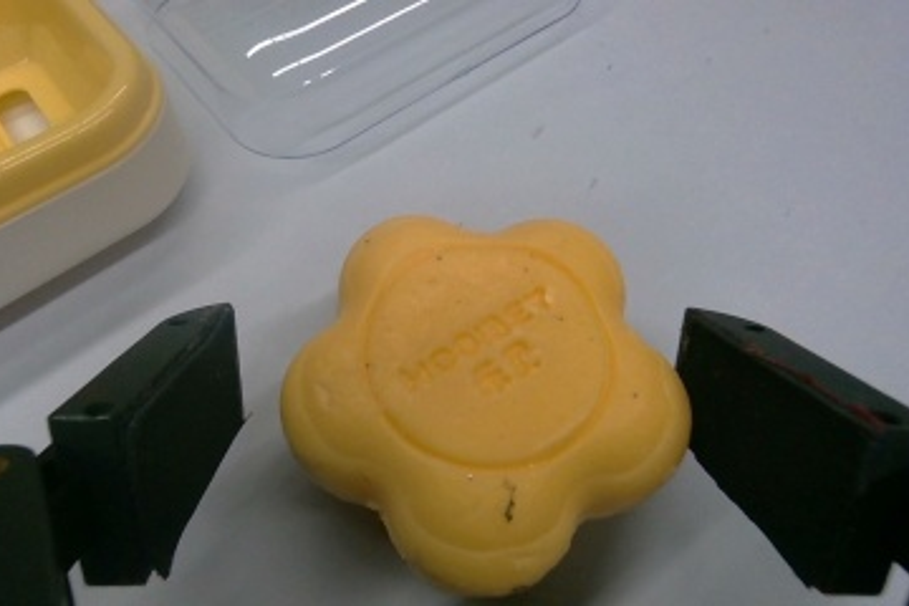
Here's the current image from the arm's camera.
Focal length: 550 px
1. Which way, left or right, should the yellow soap dish at <29, 157> be dragged across the image to reach the yellow flower-shaped soap bar?
right
2. Down or up: in the picture, where is the yellow flower-shaped soap bar compared with the yellow soap dish at <29, 157>?
down
3. Is the yellow flower-shaped soap bar too big across to fit between gripper fingers set to 0.1 meters? Write 1 for yes and 0 for no.
0
